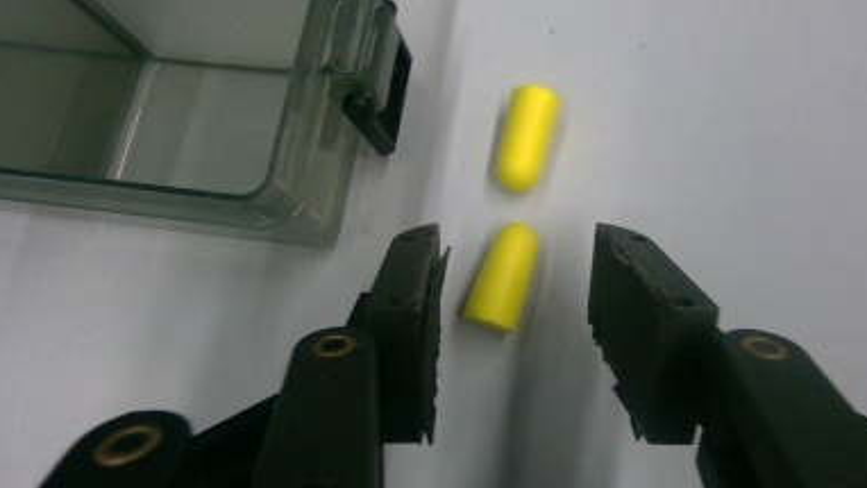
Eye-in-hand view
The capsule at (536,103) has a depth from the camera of 5 in.
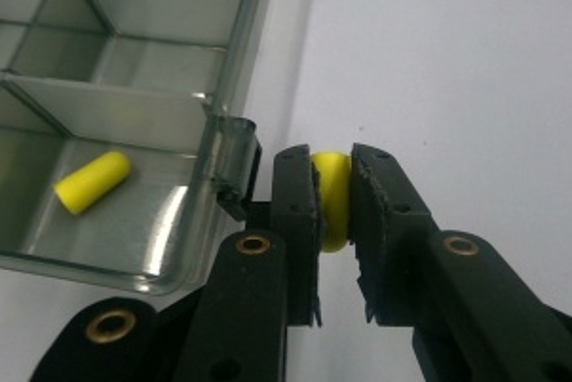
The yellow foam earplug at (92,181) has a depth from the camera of 5 in.
